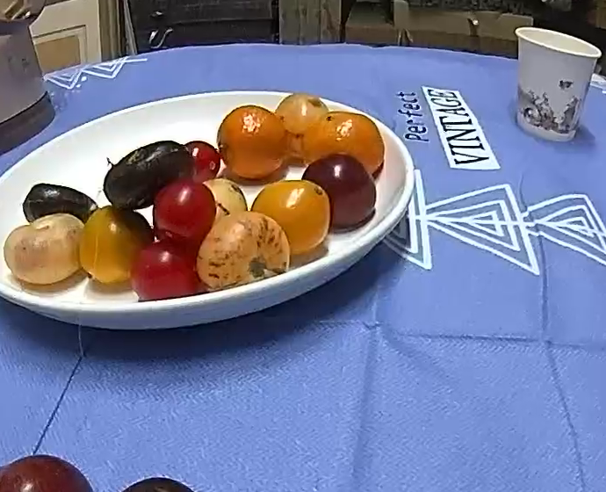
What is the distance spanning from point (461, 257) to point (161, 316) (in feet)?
0.53

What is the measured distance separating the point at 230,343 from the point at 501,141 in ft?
0.94

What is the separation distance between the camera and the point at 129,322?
0.21 metres

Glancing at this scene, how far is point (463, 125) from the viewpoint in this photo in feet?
1.42

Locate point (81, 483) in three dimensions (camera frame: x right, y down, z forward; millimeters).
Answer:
(-72, 75, 152)

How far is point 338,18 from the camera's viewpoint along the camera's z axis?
132.5 cm

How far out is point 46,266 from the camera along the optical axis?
0.24 meters

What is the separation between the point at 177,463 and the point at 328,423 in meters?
0.06

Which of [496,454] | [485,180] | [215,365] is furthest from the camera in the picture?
[485,180]

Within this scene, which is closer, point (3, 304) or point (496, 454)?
point (496, 454)

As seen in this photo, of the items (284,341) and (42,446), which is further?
(284,341)

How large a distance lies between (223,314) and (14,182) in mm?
207

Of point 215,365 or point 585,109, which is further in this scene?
point 585,109

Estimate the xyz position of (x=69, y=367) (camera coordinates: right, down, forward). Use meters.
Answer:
(-0.107, 0.053, 0.226)

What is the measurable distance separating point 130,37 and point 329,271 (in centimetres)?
137.7

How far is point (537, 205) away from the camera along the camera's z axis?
0.33m

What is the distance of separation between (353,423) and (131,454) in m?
0.09

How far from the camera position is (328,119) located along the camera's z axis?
31.4 centimetres

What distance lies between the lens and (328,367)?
0.728 ft

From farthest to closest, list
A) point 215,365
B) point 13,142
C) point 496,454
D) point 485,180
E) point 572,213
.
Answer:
1. point 13,142
2. point 485,180
3. point 572,213
4. point 215,365
5. point 496,454

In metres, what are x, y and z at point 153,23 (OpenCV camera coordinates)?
(-0.388, -0.630, 1.363)

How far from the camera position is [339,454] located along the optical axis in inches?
7.35

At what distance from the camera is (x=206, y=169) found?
32.8cm
